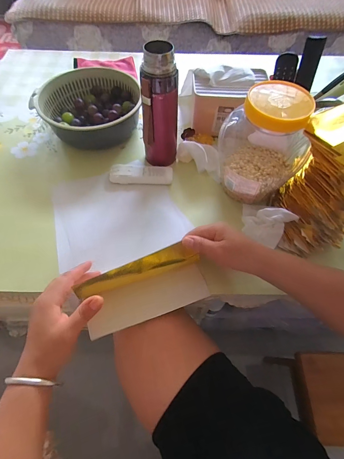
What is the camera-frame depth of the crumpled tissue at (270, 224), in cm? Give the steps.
Edges: (241, 218), (298, 218)
Real size across the line of sight: about 10.1 cm
Size in the image = 298 - 241 = 57 px
Focal length: about 260 px
Distance from the camera = focal length * real size / size in the image = 260 * 10.1 / 57 = 46.1 cm
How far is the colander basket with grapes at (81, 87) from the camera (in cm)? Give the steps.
Edges: (28, 108), (140, 108)
Real size across the line of sight: about 26.0 cm
Size in the image = 140 - 28 = 112 px
Distance from the camera = focal length * real size / size in the image = 260 * 26.0 / 112 = 60.4 cm
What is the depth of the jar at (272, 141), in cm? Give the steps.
Edges: (263, 81), (263, 202)
Real size across the line of sight: about 21.2 cm
Size in the image = 202 - 81 = 121 px
Distance from the camera = focal length * real size / size in the image = 260 * 21.2 / 121 = 45.6 cm
